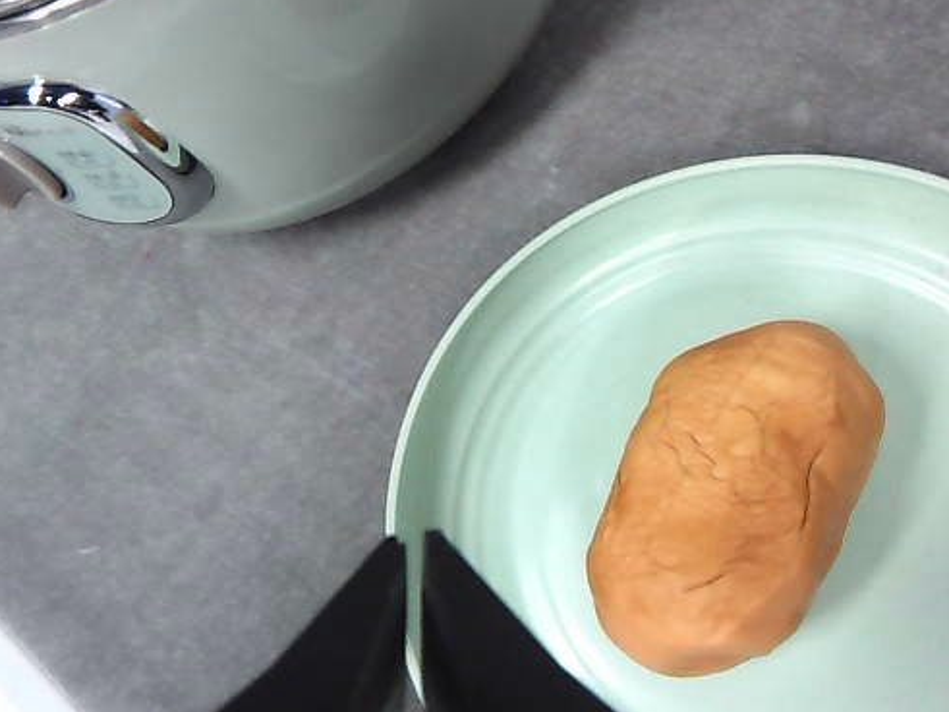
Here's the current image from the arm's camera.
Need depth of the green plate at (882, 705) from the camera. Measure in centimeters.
21.7 centimeters
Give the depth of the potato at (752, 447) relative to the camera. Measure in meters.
0.195 meters
